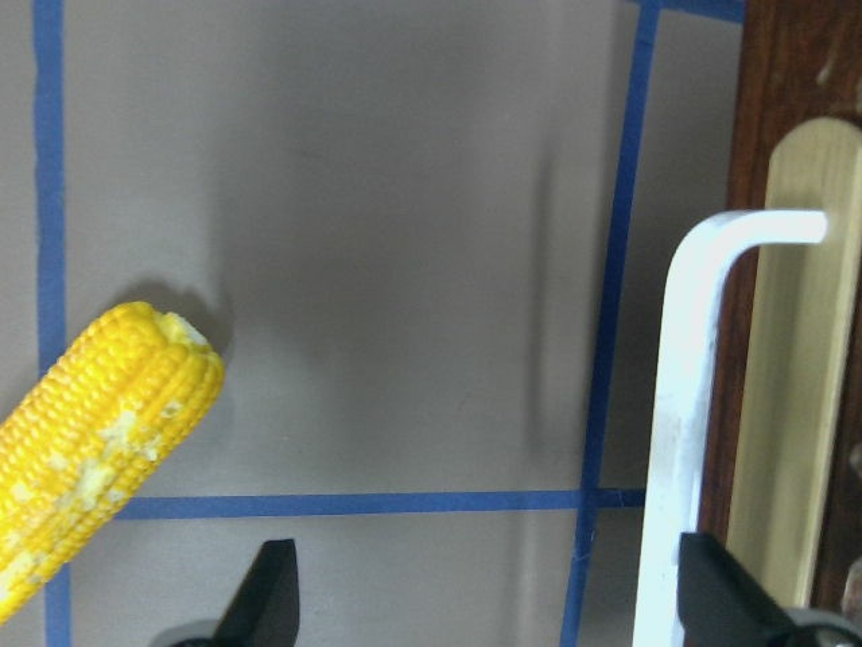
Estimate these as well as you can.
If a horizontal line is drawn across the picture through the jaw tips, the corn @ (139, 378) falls above it.
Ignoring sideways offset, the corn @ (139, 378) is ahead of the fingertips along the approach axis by 6.2cm.
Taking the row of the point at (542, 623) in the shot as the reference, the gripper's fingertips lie above it.
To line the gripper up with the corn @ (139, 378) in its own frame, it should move 11.7cm to the left and 3.2cm up.
